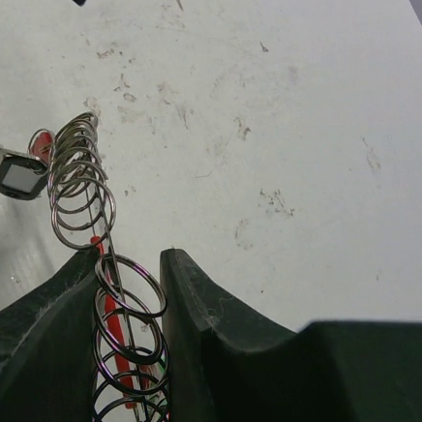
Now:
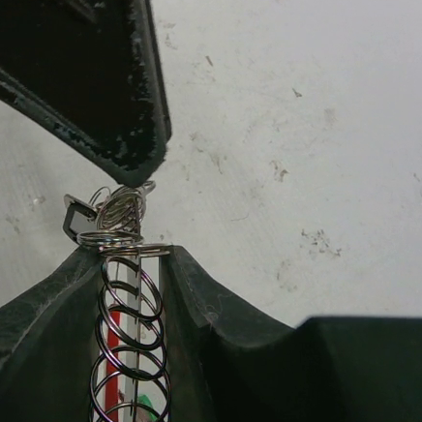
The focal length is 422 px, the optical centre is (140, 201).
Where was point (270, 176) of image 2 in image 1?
[234, 133]
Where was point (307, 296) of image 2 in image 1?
[261, 254]
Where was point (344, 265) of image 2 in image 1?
[295, 225]
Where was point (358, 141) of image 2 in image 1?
[317, 103]
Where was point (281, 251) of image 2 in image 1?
[240, 209]
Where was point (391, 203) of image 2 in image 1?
[341, 166]
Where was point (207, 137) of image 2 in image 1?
[175, 89]
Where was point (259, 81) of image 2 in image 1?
[229, 32]
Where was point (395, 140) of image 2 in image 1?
[349, 104]
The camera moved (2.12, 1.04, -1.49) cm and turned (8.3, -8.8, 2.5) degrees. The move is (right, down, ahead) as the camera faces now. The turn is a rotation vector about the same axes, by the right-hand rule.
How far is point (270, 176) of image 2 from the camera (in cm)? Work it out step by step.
Same point in image 1: (234, 133)
Lens distortion: small
With the camera's turn undone = (234, 133) rotated by (-8.3, 8.8, -2.5) degrees = (301, 187)
Parallax in x = 301 - 270 = 31 px
Pixels from centre = 301 - 140 = 161 px
Depth = (focal length * move right - pixels from centre * move ahead) / parallax = (422 * 2.12 - 161 * (-1.49)) / 31 = (894.64 - (-239.89)) / 31 = 1134.53 / 31 = 36.6 cm
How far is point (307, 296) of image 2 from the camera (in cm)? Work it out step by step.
Same point in image 1: (261, 254)
Lens distortion: small
With the camera's turn undone = (261, 254) rotated by (-8.3, 8.8, -2.5) degrees = (344, 316)
Parallax in x = 344 - 307 = 37 px
Pixels from centre = 344 - 140 = 204 px
Depth = (focal length * move right - pixels from centre * move ahead) / parallax = (422 * 2.12 - 204 * (-1.49)) / 37 = (894.64 - (-303.96)) / 37 = 1198.6 / 37 = 32.4 cm
